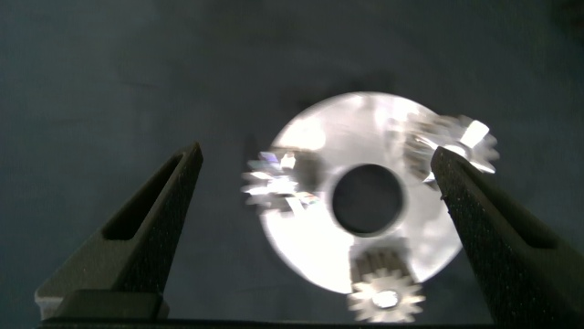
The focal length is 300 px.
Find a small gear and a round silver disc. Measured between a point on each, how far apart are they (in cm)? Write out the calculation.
Small gear: pixel (386, 296), depth ≈ 17.8 cm
Round silver disc: pixel (351, 128), depth ≈ 18.7 cm
Gap across the image ≈ 10.4 cm
Depth gap = 18.7 − 17.8 = 0.9 cm
Straight-line distance = √(gap across the image² + depth gap²) = √(10.4² + 0.9²) = 10.4 cm
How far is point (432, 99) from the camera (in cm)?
18.7
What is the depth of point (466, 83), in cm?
18.3
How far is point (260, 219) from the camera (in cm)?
21.4
